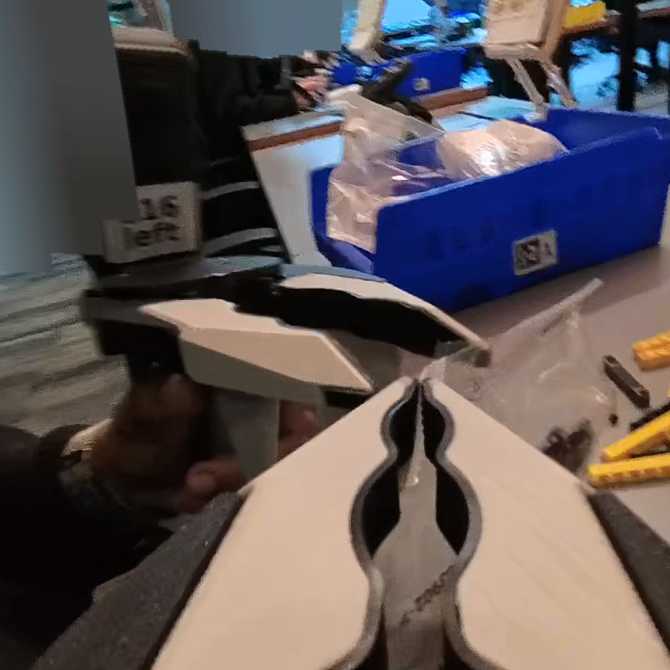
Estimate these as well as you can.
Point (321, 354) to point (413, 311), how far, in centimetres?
Roughly 4.2cm in a straight line.
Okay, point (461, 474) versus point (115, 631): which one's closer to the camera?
Point (115, 631) is nearer the lens.
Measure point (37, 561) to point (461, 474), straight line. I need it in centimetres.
27.9cm or so.
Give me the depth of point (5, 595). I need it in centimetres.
It's 26.6cm away.
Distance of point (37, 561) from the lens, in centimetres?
30.3cm, roughly.
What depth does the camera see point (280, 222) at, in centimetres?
I'd estimate 101.9cm.
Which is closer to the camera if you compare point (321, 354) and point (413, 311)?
Point (321, 354) sits closer.
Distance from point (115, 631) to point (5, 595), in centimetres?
My estimate is 23.7cm.
